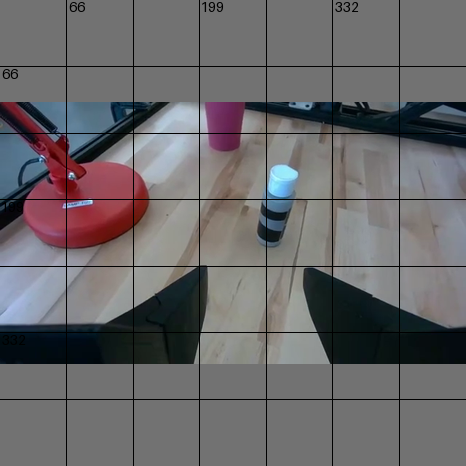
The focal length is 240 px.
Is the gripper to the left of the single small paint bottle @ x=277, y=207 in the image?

Yes.

